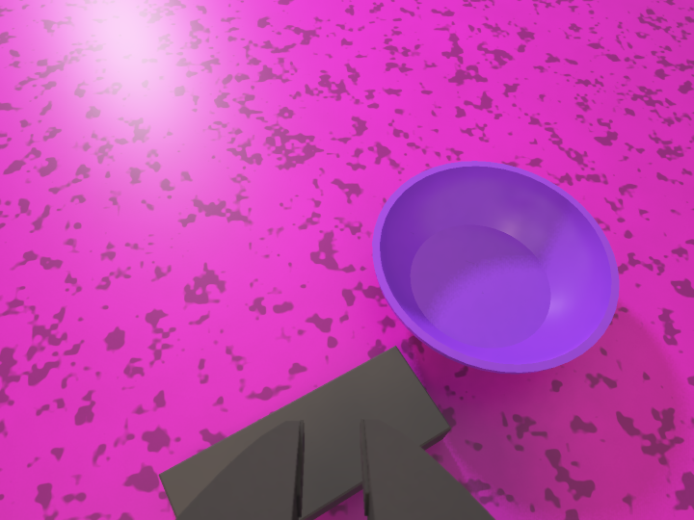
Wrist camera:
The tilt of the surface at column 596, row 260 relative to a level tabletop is 65°.
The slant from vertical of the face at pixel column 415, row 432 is 90°.
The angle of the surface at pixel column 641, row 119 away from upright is 90°.
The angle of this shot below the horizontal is 58°.
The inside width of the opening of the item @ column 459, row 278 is 4.5 inches.
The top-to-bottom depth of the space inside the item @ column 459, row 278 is 1.1 inches.
